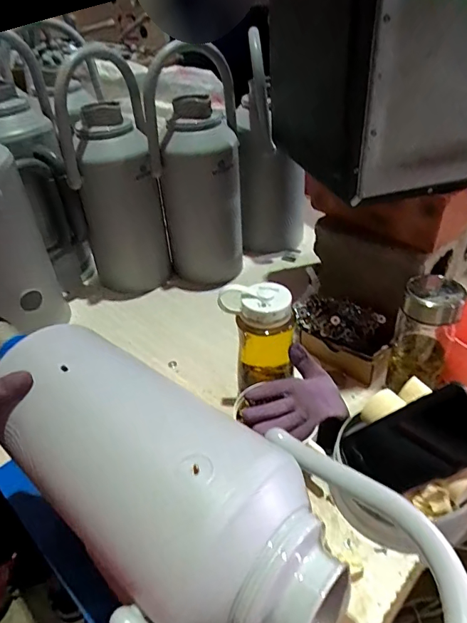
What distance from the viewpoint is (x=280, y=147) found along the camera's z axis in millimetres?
846

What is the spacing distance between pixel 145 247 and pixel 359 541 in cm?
75.2

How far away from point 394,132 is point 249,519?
0.434 metres

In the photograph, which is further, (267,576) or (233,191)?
(233,191)

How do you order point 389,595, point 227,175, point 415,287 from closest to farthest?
point 389,595 < point 415,287 < point 227,175

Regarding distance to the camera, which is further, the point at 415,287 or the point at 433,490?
the point at 415,287

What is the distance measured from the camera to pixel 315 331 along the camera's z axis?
69.8 cm

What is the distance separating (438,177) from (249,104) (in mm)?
410

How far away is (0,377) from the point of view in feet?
1.278

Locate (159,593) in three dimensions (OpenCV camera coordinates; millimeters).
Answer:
(-51, 196, 298)

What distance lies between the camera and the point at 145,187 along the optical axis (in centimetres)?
80.4

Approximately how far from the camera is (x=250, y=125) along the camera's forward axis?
32.08 inches

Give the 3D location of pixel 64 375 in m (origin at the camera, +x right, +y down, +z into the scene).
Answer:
(-0.159, 0.060, 0.403)

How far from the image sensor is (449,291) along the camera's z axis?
0.542 metres

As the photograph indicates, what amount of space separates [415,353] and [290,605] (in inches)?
15.65

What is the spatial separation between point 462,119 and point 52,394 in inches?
20.76

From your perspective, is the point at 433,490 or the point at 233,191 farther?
the point at 233,191

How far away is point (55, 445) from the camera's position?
0.386 m

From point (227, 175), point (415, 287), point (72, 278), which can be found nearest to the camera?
point (415, 287)

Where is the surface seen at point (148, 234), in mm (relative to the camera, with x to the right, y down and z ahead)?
(-192, -174, 965)

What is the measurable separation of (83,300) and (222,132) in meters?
0.434

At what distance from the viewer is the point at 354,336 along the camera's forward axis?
0.659m

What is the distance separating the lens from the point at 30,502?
0.535m
